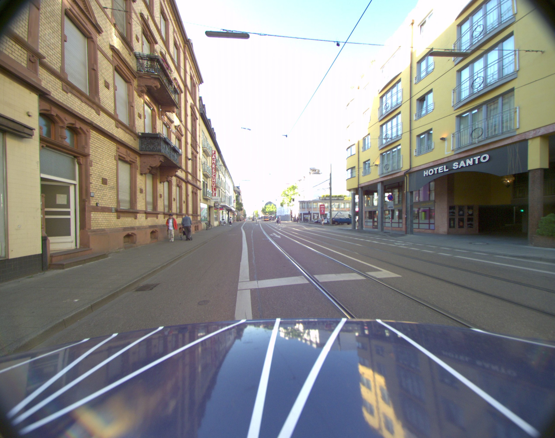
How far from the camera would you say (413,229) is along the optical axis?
18.6 metres

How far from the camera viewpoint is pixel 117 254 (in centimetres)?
782

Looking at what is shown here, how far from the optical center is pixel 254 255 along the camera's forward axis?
8.60 m

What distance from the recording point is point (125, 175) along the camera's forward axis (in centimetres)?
887

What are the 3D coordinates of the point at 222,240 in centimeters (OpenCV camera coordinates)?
(-425, 149, 1481)

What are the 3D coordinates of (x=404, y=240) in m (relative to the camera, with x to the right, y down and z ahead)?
(8.90, 1.37, 13.80)

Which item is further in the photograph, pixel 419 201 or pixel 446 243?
pixel 419 201

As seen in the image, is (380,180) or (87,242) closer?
(87,242)

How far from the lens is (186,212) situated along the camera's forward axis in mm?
16700

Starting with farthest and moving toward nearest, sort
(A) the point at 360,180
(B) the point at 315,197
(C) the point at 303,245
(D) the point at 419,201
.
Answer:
(B) the point at 315,197
(A) the point at 360,180
(D) the point at 419,201
(C) the point at 303,245

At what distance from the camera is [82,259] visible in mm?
6100

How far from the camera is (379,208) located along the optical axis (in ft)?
63.2

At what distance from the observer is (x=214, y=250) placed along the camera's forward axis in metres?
10.3

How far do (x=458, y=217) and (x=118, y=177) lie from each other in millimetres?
22401

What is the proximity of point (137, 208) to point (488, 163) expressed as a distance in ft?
59.7

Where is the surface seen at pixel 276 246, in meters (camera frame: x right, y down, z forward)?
(-0.13, 1.44, 11.22)

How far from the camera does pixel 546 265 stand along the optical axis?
670cm

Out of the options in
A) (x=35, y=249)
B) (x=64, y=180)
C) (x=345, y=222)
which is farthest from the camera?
(x=345, y=222)

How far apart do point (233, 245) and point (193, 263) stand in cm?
431

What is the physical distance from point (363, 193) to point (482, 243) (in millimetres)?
12613

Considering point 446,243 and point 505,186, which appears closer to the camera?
point 446,243

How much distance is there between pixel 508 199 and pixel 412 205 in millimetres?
6031

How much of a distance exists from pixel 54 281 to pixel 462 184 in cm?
2319
